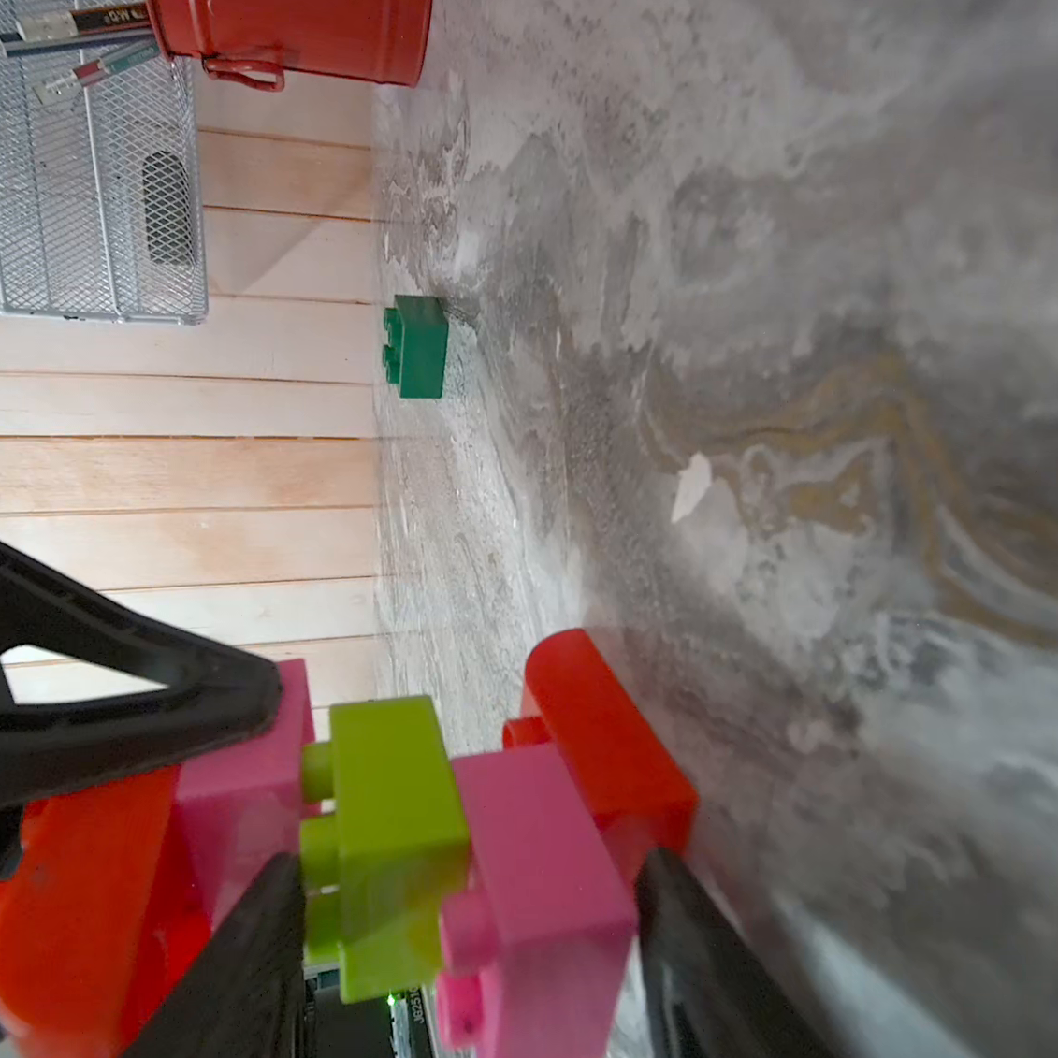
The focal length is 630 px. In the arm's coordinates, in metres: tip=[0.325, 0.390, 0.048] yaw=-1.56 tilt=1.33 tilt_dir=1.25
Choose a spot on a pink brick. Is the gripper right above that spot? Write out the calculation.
Pink brick: pixel (542, 925)
Going straight down, the gripper lands at: (482, 887)
Error right in the picture ~ 0.016 m
Error up in the picture ~ 0.005 m, after correcting for the viewing angle (in raw pixels, the point is below the landing spot)
Picture right, in the arm's axes = (cos(yaw), sin(yaw)) = (cos(-1.56), sin(-1.56)) = (0.011, -1.000)
Picture up, in the arm's axes = (-sin(yaw), cos(yaw)) = (1.000, 0.011)
Move = error right * picture right + error up * picture up = 0.016 * (0.011, -1.000) + 0.005 * (1.000, 0.011) = (0.005, -0.016) m
New position = tip + move = (0.325, 0.390) + (0.005, -0.016) = (0.330, 0.374) m
Length of the move = sqrt(0.005**2 + (-0.016)**2) = 0.017 m
Lined up (within 0.02 m)? 0.017 < 0.02, so yes
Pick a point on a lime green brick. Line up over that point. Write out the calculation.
Lime green brick: pixel (385, 855)
Going straight down, the gripper lands at: (482, 887)
Error right in the picture ~ 0.003 m
Error up in the picture ~ 0.009 m
Picture right, in the arm's axes = (cos(yaw), sin(yaw)) = (cos(-1.56), sin(-1.56)) = (0.011, -1.000)
Picture up, in the arm's axes = (-sin(yaw), cos(yaw)) = (1.000, 0.011)
Move = error right * picture right + error up * picture up = 0.003 * (0.011, -1.000) + 0.009 * (1.000, 0.011) = (0.009, -0.003) m
New position = tip + move = (0.325, 0.390) + (0.009, -0.003) = (0.334, 0.387) m
Length of the move = sqrt(0.009**2 + (-0.003)**2) = 0.009 m
Lined up before moving (within 0.02 m)? 0.009 < 0.02, so yes
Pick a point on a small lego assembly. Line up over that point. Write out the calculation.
Small lego assembly: pixel (416, 325)
Going straight down, the gripper lands at: (482, 887)
Error right in the picture ~ -0.182 m
Error up in the picture ~ 0.106 m
Picture right, in the arm's axes = (cos(yaw), sin(yaw)) = (cos(-1.56), sin(-1.56)) = (0.011, -1.000)
Picture up, in the arm's axes = (-sin(yaw), cos(yaw)) = (1.000, 0.011)
Move = error right * picture right + error up * picture up = -0.182 * (0.011, -1.000) + 0.106 * (1.000, 0.011) = (0.104, 0.183) m
New position = tip + move = (0.325, 0.390) + (0.104, 0.183) = (0.429, 0.573) m
Length of the move = sqrt(0.104**2 + 0.183**2) = 0.210 m
Lined up before moving (within 0.02 m)? 0.210 >= 0.02, so no
